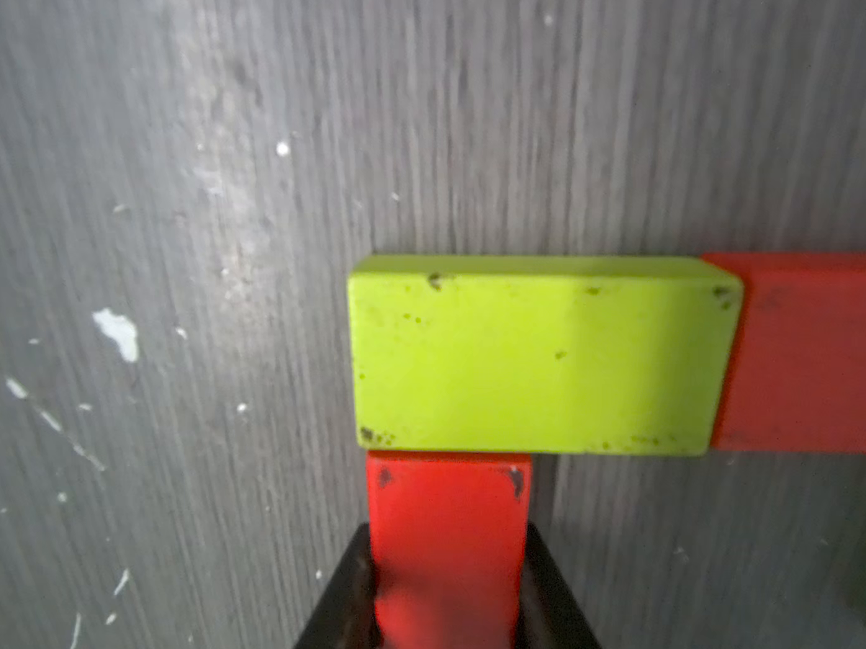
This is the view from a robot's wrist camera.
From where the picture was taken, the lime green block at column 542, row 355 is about 63 millimeters away.
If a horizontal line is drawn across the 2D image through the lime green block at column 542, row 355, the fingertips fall below it.
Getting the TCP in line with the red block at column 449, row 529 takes 1 millimeter to the left and 22 millimeters up.
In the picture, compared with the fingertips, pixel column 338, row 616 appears lower.
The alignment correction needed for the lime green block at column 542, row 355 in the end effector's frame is 13 millimeters to the right and 53 millimeters up.
